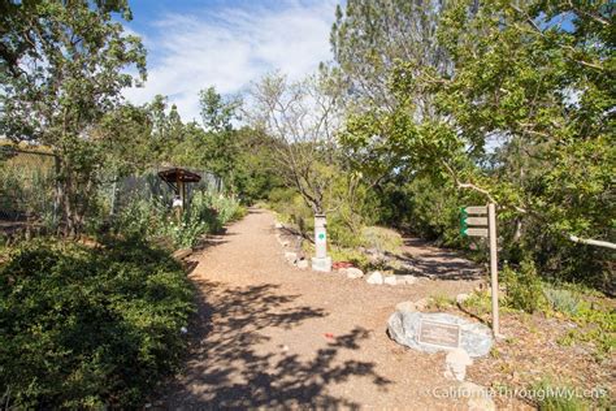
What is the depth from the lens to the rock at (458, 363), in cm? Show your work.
Edge pixels: (458, 348), (458, 381)
Real size across the view ≈ 33.6 cm
Apparent size = 381 - 348 = 33 px
Focal length ≈ 340 px
Distance = focal length · real size / apparent size = 340 · 33.6 / 33 = 346.2 cm
